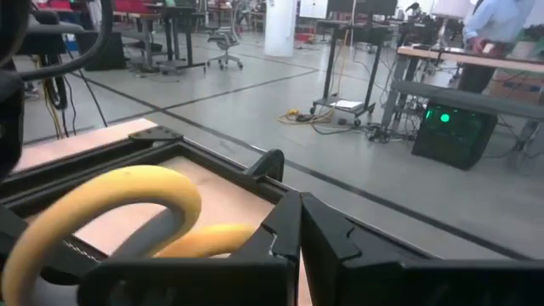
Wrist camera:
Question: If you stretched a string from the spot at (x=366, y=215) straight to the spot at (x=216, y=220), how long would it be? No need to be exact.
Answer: 5 ft

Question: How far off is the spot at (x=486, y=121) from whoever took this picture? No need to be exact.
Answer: 7 ft

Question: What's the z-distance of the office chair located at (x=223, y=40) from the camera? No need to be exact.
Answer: 16 ft

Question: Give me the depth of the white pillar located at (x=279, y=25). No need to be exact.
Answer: 16 ft

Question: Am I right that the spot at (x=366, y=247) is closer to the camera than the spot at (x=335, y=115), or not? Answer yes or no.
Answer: yes

